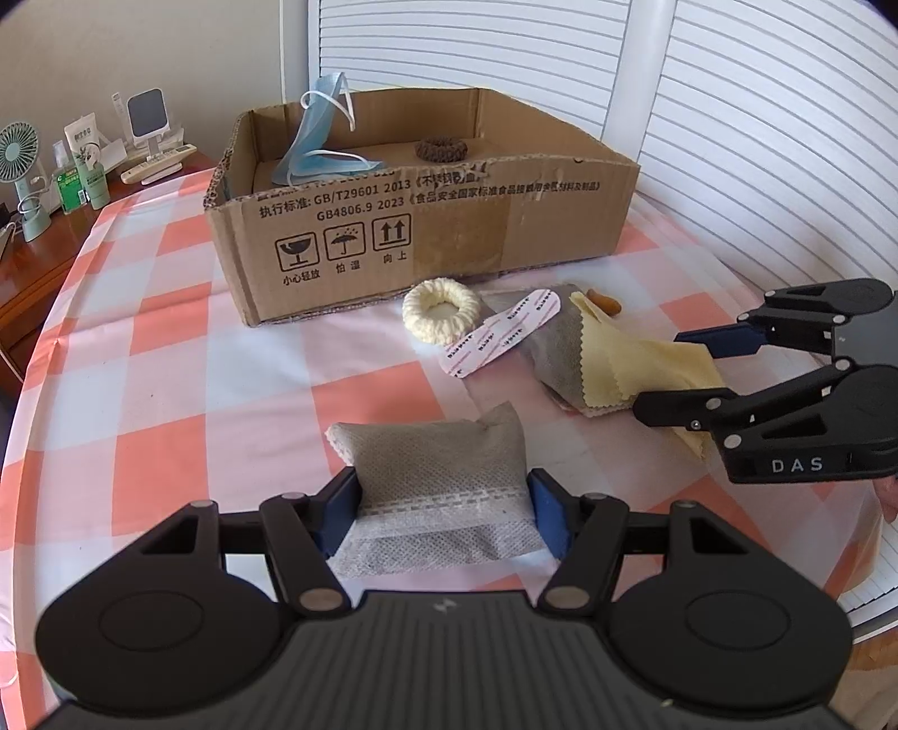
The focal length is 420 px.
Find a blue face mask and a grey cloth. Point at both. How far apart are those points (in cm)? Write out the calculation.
Blue face mask: at (303, 163), depth ≈ 29.1 cm
Grey cloth: at (444, 487), depth ≈ 13.4 cm
Difference in the image plane ≈ 23.6 cm
Depth difference = 29.1 - 13.4 = 15.7 cm
Total distance = √(difference in the image plane² + depth difference²) = √(23.6² + 15.7²) = 28.3 cm
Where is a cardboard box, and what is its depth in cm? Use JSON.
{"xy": [537, 194], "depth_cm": 21.4}
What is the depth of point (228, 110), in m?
0.714
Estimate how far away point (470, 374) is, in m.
0.203
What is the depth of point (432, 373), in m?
0.204
